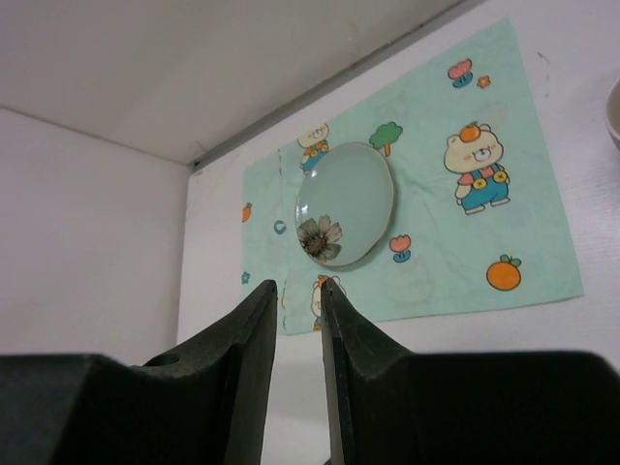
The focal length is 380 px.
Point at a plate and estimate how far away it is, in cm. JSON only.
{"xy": [345, 201], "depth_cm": 61.2}
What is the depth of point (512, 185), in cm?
44.0
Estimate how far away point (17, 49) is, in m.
0.629
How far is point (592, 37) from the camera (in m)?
0.412
